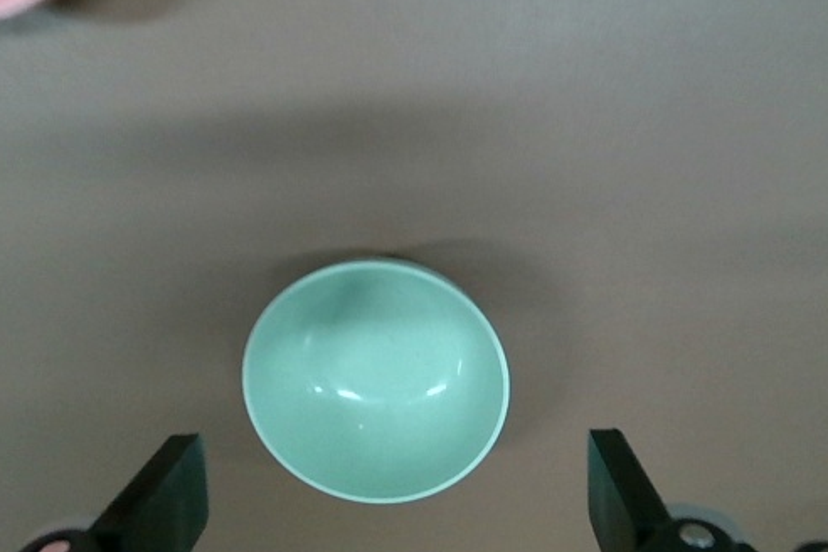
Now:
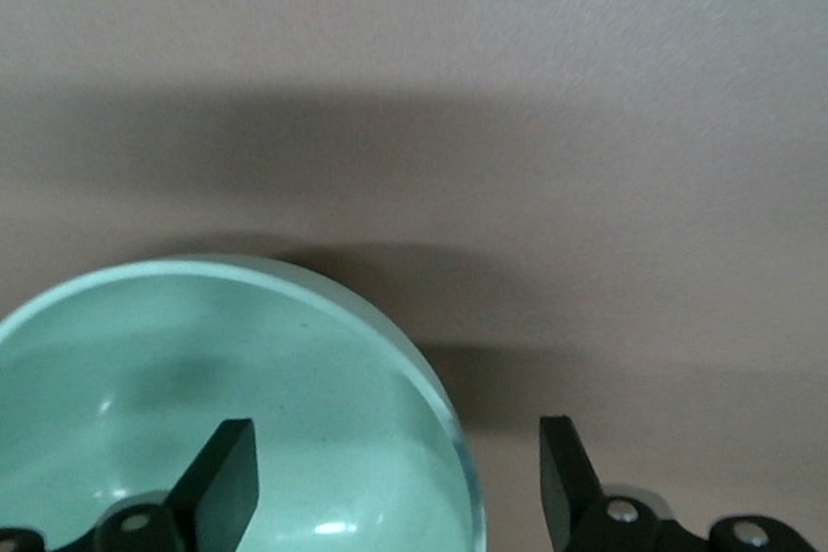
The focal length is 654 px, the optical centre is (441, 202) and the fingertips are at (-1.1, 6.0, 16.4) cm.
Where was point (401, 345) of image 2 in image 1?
[463, 289]
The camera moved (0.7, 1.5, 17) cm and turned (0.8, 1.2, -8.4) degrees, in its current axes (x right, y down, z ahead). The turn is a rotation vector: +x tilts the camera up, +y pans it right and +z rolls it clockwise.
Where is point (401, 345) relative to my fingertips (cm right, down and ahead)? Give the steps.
Match in image 1: (463, 289)
Lens distortion: small
With the camera's turn undone = (463, 289) rotated by (-0.8, -1.2, 8.4) degrees = (436, 300)
Parallax in y = 300 - 345 = -45 px
Pixels from centre = 300 - 202 = 98 px
Depth = (focal length × move down - pixels from centre × move ahead) / parallax = (654 × 1.5 - 98 × 17) / (-45) = (981 - 1666) / (-45) = -685 / (-45) = 15.2 cm
Right of the camera = (x - centre x) × depth / focal length = (401 - 441) × 15.2 / 654 = -0.9 cm
Down from the camera = (y - centre y) × depth / focal length = (345 - 202) × 15.2 / 654 = 3.3 cm
Offset = (right, down, depth) - fingertips = (-0.9, 3.3, 15.2) - (-1.1, 6.0, 16.4) = (0.2, -2.7, -1.2) cm
If I closed now, would that point be between the fingertips? no
